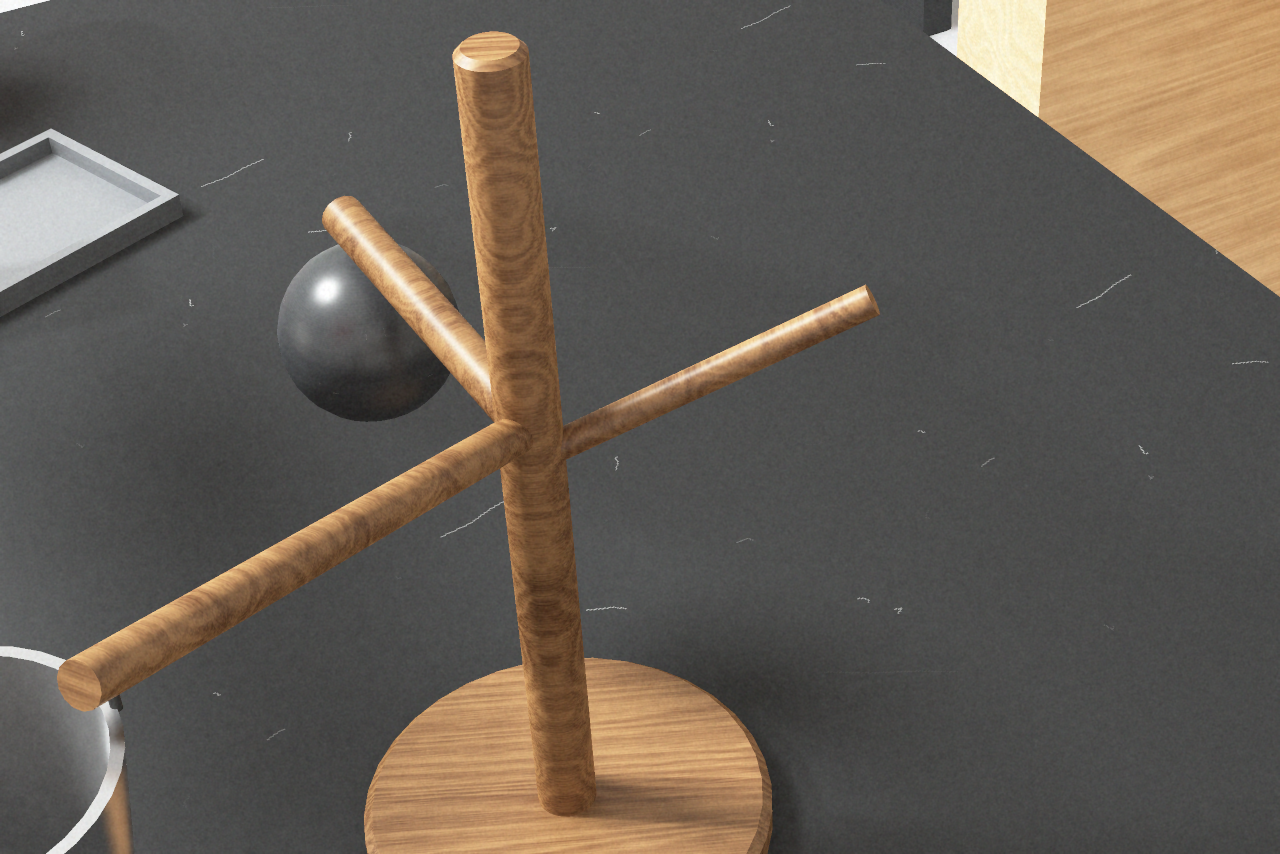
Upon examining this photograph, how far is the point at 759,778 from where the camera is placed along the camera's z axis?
2.296 feet

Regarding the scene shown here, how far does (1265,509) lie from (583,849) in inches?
11.64

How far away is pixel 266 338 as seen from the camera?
0.93 m

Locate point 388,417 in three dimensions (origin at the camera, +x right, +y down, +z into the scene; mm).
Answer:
(-78, -3, 684)

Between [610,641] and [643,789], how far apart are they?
0.278 ft

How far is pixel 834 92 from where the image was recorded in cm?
106.5

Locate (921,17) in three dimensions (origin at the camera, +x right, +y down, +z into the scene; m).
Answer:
(0.380, -0.553, 2.988)

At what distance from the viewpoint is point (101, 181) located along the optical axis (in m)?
1.03

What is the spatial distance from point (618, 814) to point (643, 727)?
0.125ft

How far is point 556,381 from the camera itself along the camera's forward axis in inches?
23.41

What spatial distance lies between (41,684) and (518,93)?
0.587 ft

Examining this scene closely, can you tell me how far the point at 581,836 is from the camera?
26.96 inches

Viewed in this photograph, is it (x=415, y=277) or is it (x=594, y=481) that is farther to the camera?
(x=594, y=481)

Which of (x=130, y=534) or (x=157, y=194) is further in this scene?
(x=157, y=194)

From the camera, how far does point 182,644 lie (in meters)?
0.47

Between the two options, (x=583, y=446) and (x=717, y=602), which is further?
(x=717, y=602)

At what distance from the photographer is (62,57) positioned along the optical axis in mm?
1132
